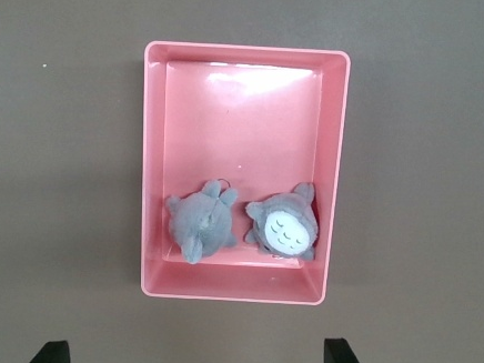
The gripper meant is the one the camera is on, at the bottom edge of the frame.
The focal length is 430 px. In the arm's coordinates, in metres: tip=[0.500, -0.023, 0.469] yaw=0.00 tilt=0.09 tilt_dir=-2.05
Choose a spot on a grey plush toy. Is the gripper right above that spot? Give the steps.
Grey plush toy: pixel (202, 221)
Spot straight below the gripper: (228, 168)
Error right in the picture ≈ -0.033 m
Error up in the picture ≈ -0.060 m
Picture right, in the arm's axes = (cos(yaw), sin(yaw)) = (cos(0.00), sin(0.00)) = (1.000, 0.000)
Picture up, in the arm's axes = (-sin(yaw), cos(yaw)) = (0.000, 1.000)
Move = error right · picture right + error up · picture up = -0.033 · (1.000, 0.000) + (-0.060) · (0.000, 1.000) = (-0.033, -0.060) m
New position = tip + move = (0.500, -0.023) + (-0.033, -0.060) = (0.467, -0.083) m
Distance to move = √((-0.033)² + (-0.060)²) = 0.068 m
Lined up (within 0.02 m)? 0.068 ≥ 0.02, so no
